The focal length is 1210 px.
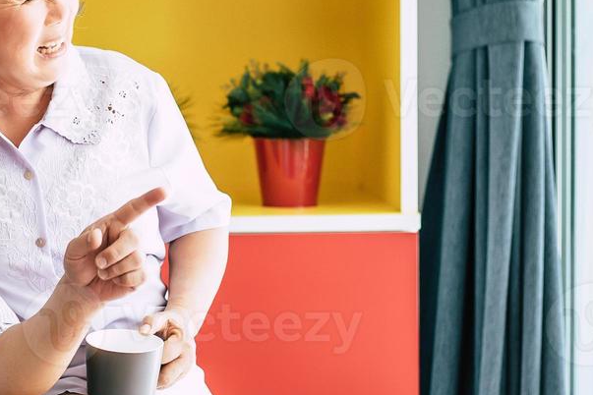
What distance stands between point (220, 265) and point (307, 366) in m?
0.55

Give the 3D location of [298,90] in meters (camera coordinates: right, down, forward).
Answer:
(0.00, -0.21, 2.35)

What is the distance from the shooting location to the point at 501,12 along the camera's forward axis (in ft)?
7.90

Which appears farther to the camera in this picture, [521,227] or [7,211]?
[521,227]

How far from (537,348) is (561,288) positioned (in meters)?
0.15

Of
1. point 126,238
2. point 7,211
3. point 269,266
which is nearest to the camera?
point 126,238

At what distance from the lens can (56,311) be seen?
4.85ft

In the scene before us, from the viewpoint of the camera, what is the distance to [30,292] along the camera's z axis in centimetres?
172

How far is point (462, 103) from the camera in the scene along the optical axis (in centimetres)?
252

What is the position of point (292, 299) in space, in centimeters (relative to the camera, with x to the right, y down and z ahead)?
(-1, 19, 233)

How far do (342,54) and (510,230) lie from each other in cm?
55

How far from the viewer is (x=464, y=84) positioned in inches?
99.5

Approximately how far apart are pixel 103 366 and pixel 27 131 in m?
0.45

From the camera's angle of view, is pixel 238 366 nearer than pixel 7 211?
No

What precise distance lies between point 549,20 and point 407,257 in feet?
2.03

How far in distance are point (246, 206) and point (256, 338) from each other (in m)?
0.29

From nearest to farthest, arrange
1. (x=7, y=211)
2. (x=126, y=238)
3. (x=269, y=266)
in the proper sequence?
(x=126, y=238)
(x=7, y=211)
(x=269, y=266)

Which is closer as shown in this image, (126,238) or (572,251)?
(126,238)

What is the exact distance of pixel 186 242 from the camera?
188 centimetres

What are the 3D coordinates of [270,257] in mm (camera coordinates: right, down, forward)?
(-50, 114, 2309)

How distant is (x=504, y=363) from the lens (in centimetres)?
251

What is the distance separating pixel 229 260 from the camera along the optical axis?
2.30 m

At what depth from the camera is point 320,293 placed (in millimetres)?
2338
